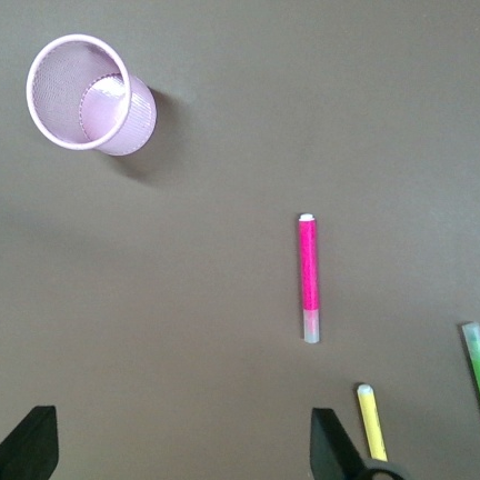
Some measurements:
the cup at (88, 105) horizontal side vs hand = left
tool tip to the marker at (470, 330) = 37.5 centimeters
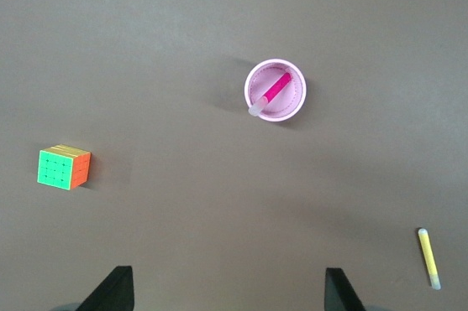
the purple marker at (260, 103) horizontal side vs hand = right
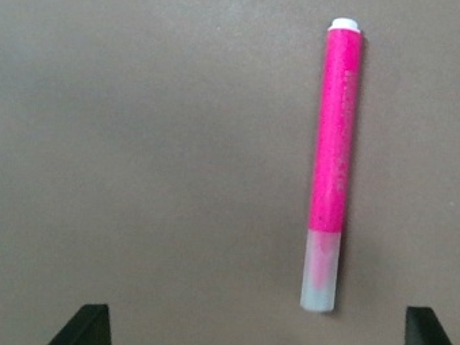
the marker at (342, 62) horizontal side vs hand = right
